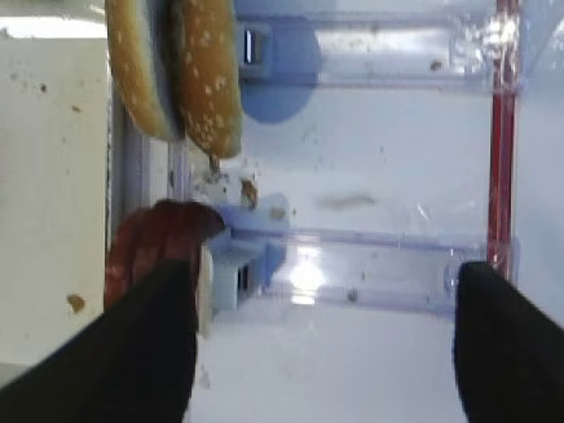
Is the dark meat patty at (154, 234) left or right of the gripper, and by how much?
a) 7.5 centimeters to the left
b) 7.5 centimeters to the right
Answer:
a) 7.5 centimeters to the left
Tell me whether the jaws would still fall short of the dark meat patty at (154, 234) once pushed 30 centimeters along their axis.
a) No
b) Yes
Answer:
a) No
